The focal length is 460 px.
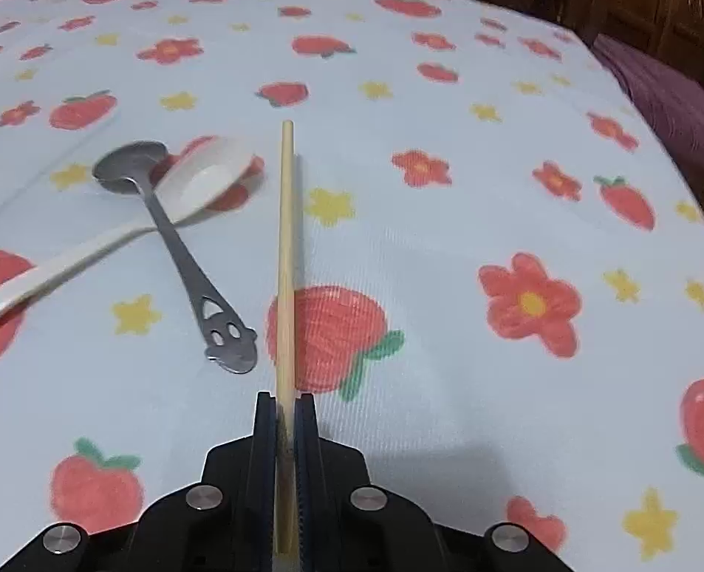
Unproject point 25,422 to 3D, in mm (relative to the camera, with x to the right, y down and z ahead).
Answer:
(-120, 51, 132)

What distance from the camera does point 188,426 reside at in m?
0.145

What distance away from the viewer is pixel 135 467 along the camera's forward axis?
13.2 cm

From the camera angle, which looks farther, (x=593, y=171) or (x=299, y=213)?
(x=593, y=171)

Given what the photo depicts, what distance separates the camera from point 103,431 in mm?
137

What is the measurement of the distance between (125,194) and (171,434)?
132 mm

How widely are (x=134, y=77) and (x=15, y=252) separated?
7.16 inches

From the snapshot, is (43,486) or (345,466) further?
(43,486)

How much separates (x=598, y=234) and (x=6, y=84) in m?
0.471

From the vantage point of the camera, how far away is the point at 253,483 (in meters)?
0.082

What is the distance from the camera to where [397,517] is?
0.074 m

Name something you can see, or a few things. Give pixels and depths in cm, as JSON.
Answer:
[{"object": "white spoon", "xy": [204, 179], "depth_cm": 20.5}, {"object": "metal spoon", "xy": [179, 249], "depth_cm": 19.0}, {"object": "strawberry-print tablecloth", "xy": [507, 182], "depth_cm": 25.7}]

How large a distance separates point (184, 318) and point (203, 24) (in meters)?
0.334

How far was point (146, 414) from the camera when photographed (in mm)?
144

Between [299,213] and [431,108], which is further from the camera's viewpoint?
[431,108]

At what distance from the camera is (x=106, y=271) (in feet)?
0.588

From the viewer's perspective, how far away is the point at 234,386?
157mm

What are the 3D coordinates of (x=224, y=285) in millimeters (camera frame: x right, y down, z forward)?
(-53, 0, 183)
